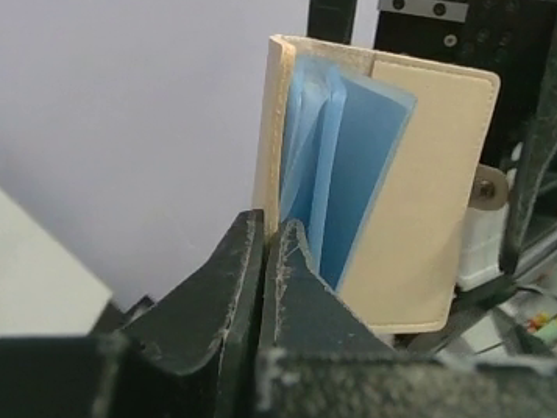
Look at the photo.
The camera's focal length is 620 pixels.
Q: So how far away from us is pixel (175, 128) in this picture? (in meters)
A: About 0.822 meters
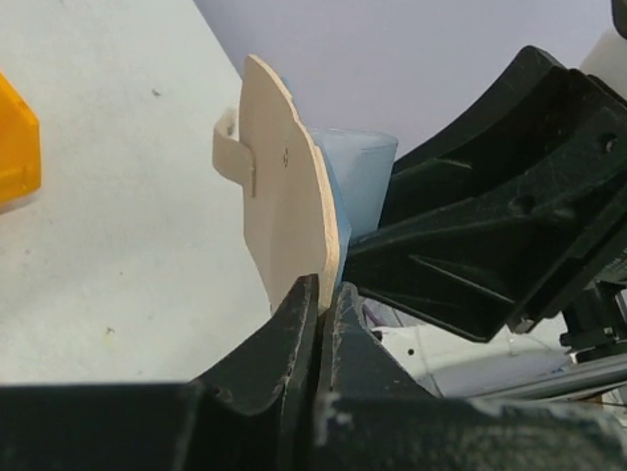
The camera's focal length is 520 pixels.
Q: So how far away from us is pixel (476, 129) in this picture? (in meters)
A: About 0.206 meters
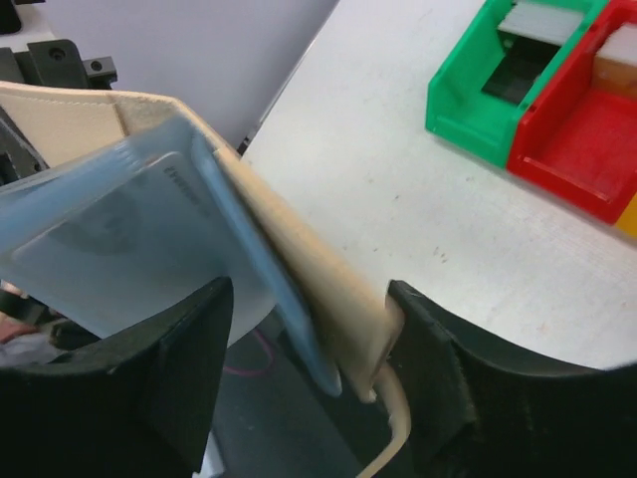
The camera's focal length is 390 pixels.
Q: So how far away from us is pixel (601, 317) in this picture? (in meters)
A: About 0.389 meters
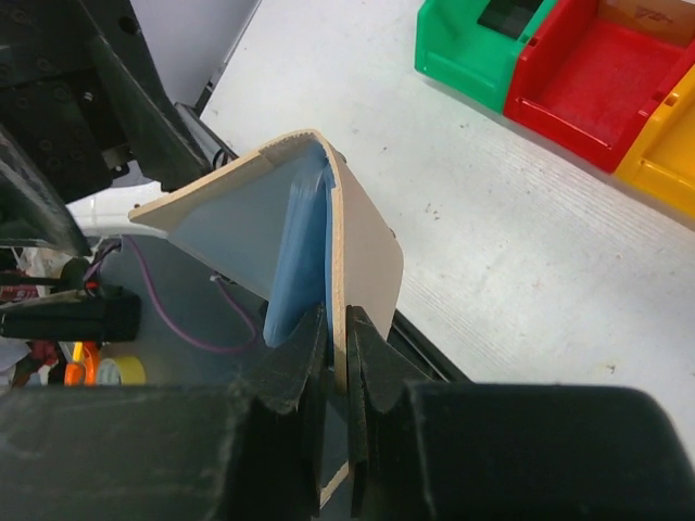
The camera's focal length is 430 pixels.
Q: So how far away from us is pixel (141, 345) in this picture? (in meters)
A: About 0.772 meters
